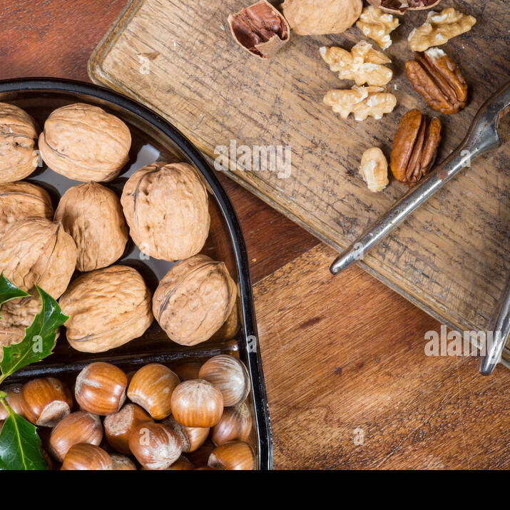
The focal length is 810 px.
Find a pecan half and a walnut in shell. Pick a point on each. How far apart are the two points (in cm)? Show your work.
Pecan half: pixel (414, 147), depth ~ 39.2 cm
Walnut in shell: pixel (167, 211), depth ~ 34.5 cm
Gap across the image ~ 11.8 cm
Depth gap = 39.2 - 34.5 = 4.7 cm
Distance = sqrt(gap across the image**2 + depth gap**2) = sqrt(11.8**2 + 4.7**2) = 12.7 cm
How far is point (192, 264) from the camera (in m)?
0.357
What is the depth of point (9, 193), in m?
0.359
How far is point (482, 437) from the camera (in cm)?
41.9
